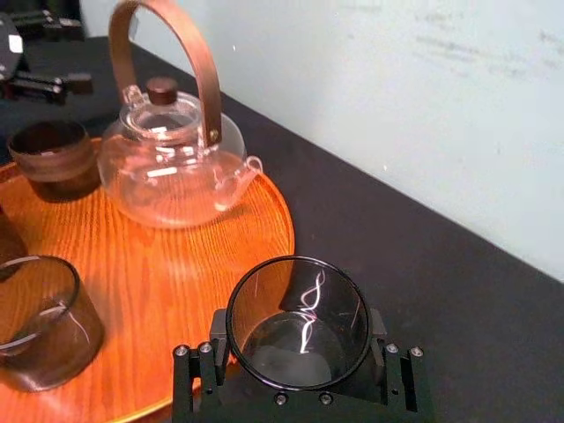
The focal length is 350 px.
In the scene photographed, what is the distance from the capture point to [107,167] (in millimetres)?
315

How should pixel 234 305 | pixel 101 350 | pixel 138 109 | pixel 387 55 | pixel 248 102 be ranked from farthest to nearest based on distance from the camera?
1. pixel 248 102
2. pixel 387 55
3. pixel 138 109
4. pixel 101 350
5. pixel 234 305

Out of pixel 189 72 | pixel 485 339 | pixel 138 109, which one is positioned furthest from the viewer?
pixel 189 72

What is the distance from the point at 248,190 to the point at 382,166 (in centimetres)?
16.5

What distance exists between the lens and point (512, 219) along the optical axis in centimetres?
33.7

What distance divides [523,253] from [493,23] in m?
0.216

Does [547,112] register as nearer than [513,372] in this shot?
No

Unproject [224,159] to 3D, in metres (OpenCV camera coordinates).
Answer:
(-0.054, -0.052, 0.312)

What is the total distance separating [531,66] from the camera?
0.272 m

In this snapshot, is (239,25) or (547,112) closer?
(547,112)

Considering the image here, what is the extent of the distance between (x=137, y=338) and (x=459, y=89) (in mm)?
346

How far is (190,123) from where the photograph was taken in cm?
30.6

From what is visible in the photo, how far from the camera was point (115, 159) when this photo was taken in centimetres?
31.0

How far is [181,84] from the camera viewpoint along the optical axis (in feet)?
1.980

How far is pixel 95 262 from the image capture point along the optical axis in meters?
0.303

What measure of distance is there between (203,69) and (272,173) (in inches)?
7.42

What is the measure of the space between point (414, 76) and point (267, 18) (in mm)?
220

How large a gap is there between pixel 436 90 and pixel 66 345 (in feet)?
1.204

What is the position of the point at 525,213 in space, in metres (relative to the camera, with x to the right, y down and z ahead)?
(0.228, -0.003, 0.325)

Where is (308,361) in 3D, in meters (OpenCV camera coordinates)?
(0.013, 0.078, 0.187)

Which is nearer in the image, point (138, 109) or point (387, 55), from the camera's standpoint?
point (138, 109)

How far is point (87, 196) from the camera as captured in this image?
366 millimetres

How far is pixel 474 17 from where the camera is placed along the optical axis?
0.932 ft
